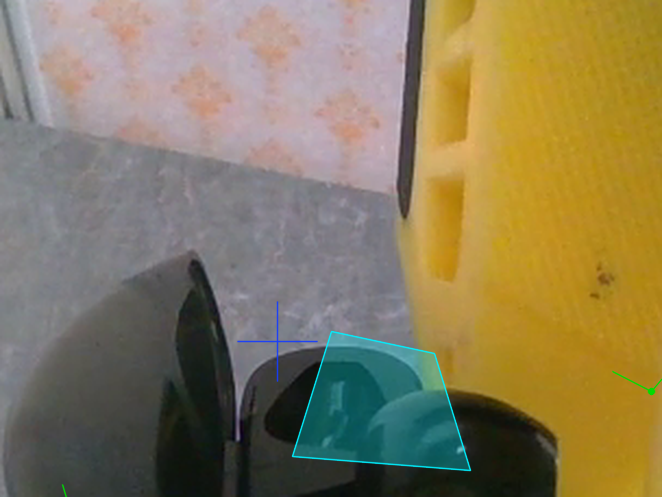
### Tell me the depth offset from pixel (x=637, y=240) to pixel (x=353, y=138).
Roughly 27.4 inches

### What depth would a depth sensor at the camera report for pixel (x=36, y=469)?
Roughly 2.6 inches

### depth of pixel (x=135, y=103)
Roughly 32.8 inches

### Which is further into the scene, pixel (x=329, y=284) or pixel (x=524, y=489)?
Pixel (x=329, y=284)

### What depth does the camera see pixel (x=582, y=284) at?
Roughly 3.1 inches

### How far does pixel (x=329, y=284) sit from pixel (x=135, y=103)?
Roughly 12.6 inches

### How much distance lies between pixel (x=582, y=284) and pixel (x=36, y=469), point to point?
Roughly 2.0 inches

